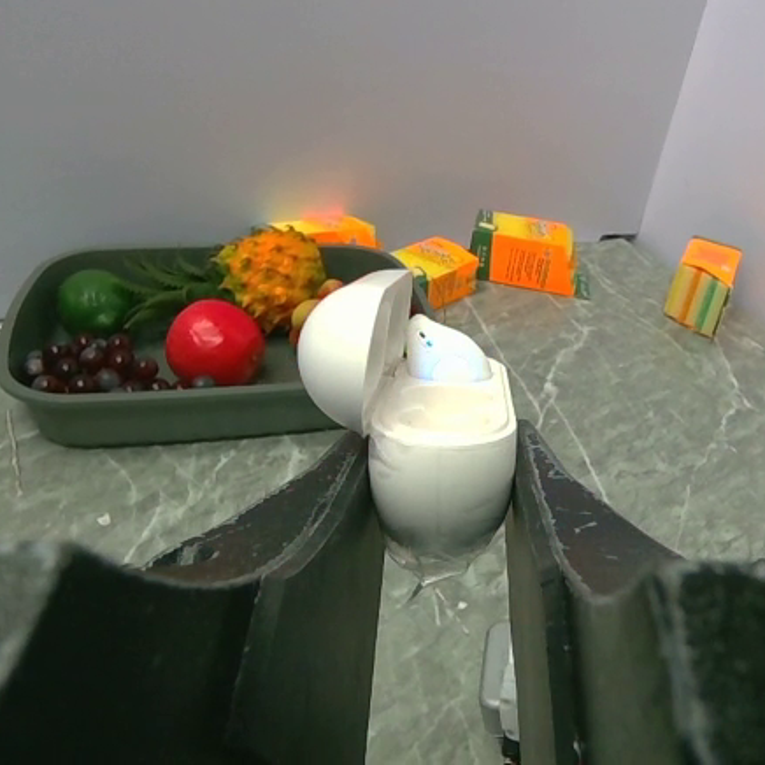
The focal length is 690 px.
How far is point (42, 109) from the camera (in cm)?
61.1
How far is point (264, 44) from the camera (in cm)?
68.1
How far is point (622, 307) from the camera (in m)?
0.87
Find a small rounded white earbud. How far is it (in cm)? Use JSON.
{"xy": [441, 353], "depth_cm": 13.6}
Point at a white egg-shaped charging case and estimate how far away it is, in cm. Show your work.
Position in the image: (441, 427)
Opposite edges: (356, 282), (489, 541)
Apparent size = sqrt((489 - 356)**2 + (541 - 282)**2) = 291 px
True size ~ 4.8 cm
Distance = focal length * true size / apparent size = 690 * 4.8 / 291 = 11.4 cm
